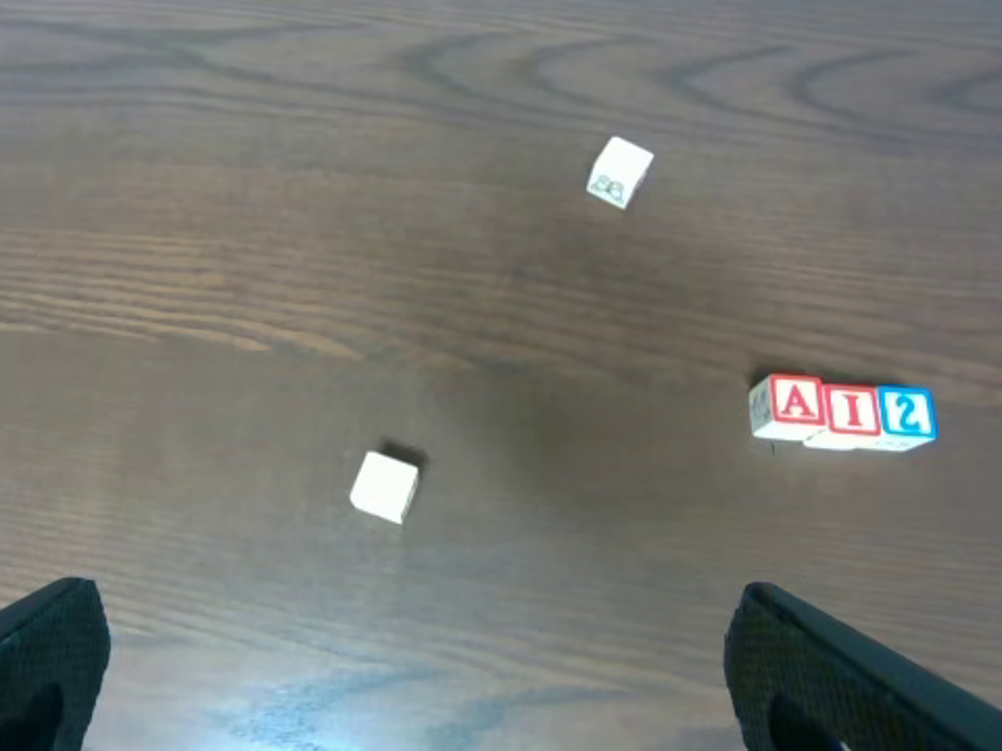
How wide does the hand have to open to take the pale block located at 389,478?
~0.032 meters
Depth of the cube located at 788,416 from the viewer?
~0.385 meters
